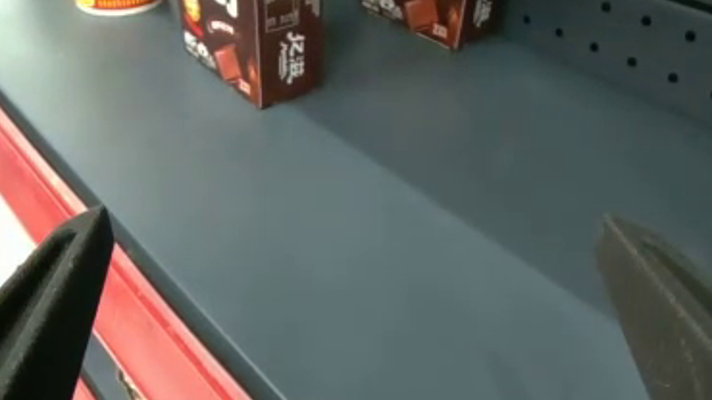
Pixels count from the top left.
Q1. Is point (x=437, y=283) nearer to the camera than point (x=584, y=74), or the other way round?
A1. point (x=437, y=283)

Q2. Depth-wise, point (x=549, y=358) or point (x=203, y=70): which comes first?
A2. point (x=549, y=358)

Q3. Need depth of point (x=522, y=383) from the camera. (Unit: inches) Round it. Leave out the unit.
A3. 9

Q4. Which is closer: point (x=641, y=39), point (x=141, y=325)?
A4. point (x=141, y=325)

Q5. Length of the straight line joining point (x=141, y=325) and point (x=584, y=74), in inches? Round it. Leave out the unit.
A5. 12

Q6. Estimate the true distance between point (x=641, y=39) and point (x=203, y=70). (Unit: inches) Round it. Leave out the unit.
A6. 10

